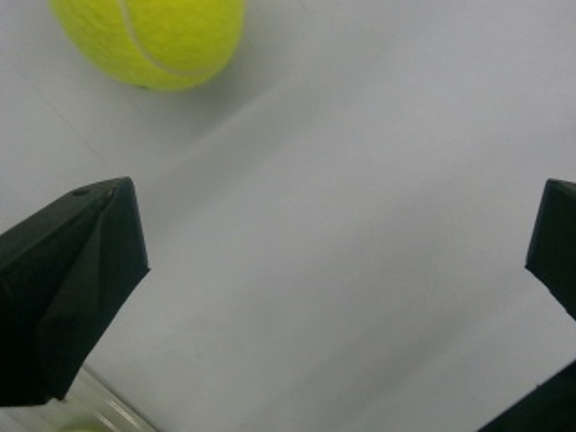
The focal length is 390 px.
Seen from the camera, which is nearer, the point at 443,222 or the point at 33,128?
the point at 33,128

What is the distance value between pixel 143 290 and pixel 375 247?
0.417ft

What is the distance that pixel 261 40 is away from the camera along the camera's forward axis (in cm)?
18.6

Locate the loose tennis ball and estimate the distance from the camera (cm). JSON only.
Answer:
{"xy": [150, 35], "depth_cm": 12.7}

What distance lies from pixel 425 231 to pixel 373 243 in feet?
0.103

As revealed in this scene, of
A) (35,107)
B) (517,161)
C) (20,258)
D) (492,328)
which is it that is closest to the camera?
(20,258)

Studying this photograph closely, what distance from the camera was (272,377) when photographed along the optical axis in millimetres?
231

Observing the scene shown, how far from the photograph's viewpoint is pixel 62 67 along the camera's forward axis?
0.598ft

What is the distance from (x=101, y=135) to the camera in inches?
7.50

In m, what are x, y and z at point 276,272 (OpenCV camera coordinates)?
(-0.006, 0.031, 0.215)

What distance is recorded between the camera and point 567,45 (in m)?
0.198

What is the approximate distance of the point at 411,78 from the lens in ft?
0.643

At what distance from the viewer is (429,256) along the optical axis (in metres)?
0.222

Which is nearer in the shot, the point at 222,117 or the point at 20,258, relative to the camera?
the point at 20,258

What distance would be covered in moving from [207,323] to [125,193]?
0.149m

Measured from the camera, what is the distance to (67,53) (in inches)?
7.12

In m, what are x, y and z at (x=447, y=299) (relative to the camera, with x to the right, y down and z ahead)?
(0.097, 0.051, 0.230)

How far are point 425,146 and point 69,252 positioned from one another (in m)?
0.182
